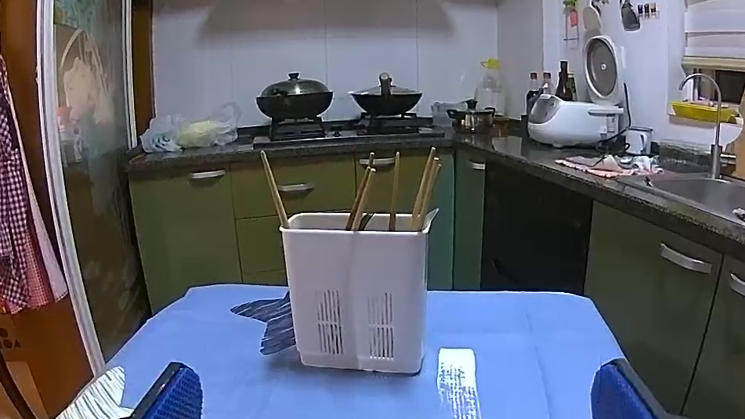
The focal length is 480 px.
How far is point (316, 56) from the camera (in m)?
2.210
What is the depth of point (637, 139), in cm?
146.8
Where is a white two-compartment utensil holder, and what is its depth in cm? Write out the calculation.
Location: (357, 287)
Opposite edges: (290, 294), (426, 292)
Span in the image = √((426 - 290)² + (294 - 292)²) = 136 px
Real span ≈ 14.0 cm
Distance from the camera = focal length × real span / span in the image = 480 × 14.0 / 136 = 49.4 cm
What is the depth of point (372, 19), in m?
2.220
